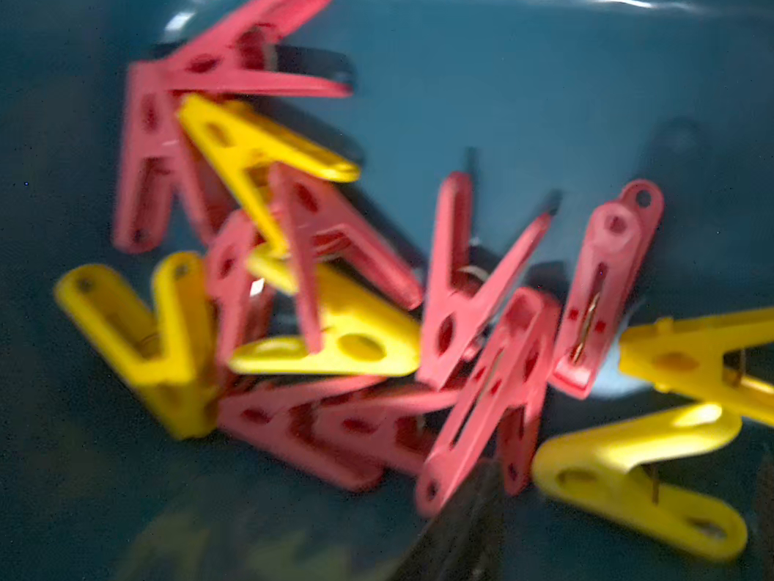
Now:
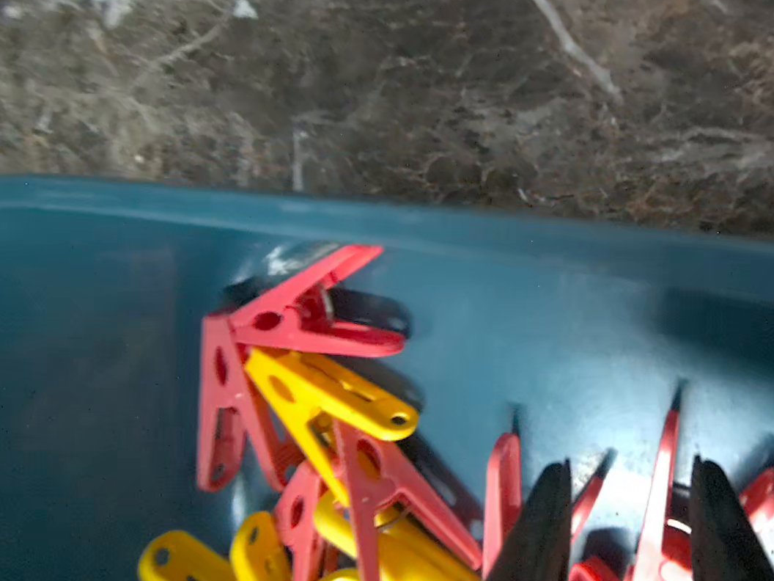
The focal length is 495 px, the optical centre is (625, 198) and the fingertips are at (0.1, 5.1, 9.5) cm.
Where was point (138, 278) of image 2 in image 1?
[69, 15]
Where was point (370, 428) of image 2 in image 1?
[310, 167]
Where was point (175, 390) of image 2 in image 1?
[95, 141]
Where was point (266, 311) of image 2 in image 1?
[203, 53]
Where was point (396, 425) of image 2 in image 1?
[337, 168]
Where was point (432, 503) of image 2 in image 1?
[373, 241]
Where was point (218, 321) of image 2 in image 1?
[148, 67]
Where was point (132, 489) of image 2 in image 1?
[43, 255]
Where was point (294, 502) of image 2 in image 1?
[224, 254]
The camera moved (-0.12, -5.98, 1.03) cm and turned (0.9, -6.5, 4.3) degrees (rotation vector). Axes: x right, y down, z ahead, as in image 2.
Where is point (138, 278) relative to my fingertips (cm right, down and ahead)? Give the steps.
Match in image 1: (69, 15)
Lens distortion: small, but non-square pixels can throw off triangulation
Depth by eye ≈ 13.8 cm
Right of the camera ≈ -13.7 cm
Down from the camera ≈ 2.1 cm
Offset = (right, down, depth) − fingertips = (-13.7, 2.1, 13.8) − (0.1, 5.1, 9.5) = (-13.8, -3.0, 4.3) cm
Between the fingers? no
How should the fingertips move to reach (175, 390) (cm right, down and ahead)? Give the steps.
Match in image 1: (95, 141)
Lens distortion: small, but non-square pixels can throw off triangulation
Depth by eye ≈ 15.4 cm
Right of the camera ≈ -14.1 cm
Down from the camera ≈ 5.6 cm
Offset = (right, down, depth) − fingertips = (-14.1, 5.6, 15.4) − (0.1, 5.1, 9.5) = (-14.2, 0.5, 5.9) cm
Between the fingers? no
